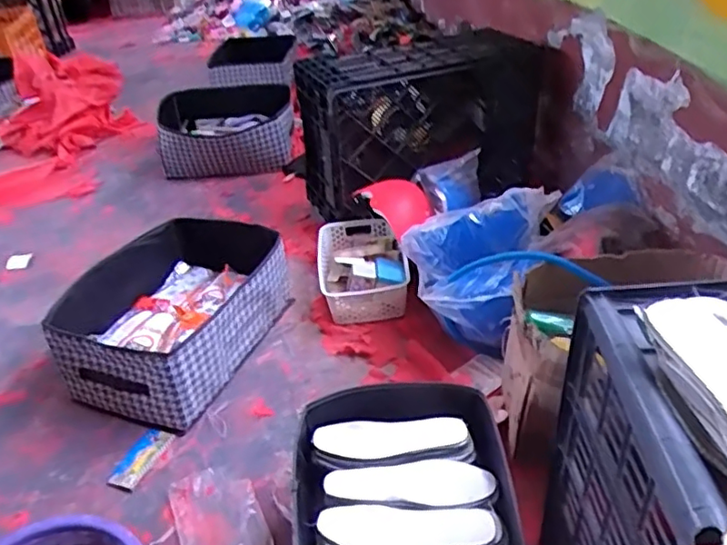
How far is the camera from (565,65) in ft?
5.351

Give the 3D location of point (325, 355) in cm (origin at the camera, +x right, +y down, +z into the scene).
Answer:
(-7.7, 17.0, 125.6)

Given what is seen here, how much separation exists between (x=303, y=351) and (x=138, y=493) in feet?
1.335

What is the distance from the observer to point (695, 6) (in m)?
1.102

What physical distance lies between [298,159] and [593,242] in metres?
1.119

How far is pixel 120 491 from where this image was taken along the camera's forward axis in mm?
1040

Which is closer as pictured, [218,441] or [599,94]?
[218,441]

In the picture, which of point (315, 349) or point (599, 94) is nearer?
point (315, 349)

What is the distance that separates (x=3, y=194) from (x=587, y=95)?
6.559 ft

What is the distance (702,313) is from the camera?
52.6cm

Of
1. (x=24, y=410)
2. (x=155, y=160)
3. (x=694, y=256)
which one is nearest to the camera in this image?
(x=694, y=256)

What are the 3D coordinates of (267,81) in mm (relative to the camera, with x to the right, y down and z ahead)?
(-359, -717, 2306)

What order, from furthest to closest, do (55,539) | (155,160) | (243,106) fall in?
(243,106) > (155,160) > (55,539)

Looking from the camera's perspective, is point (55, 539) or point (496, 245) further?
point (496, 245)

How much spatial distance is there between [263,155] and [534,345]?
1251mm

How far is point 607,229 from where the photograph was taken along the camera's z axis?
1186 mm

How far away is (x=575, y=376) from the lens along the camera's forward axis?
0.666 metres

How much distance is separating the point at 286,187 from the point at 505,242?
901mm

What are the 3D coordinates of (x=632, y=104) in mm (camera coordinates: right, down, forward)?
(556, -349, 1273)

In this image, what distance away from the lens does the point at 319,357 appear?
125.8cm

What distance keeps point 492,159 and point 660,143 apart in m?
0.616

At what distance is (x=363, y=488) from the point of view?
2.802 ft

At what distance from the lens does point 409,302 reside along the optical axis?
1287 millimetres
